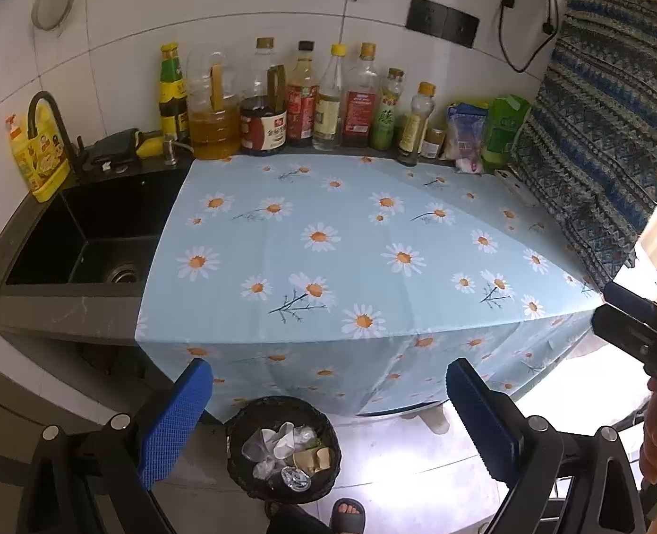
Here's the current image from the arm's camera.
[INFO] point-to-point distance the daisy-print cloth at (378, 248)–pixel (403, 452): 38.5 in
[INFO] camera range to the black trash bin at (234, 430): 21.2 in
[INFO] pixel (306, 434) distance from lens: 23.6 in
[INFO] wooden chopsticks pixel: not in the image
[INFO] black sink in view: yes
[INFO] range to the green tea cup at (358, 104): green tea cup not visible
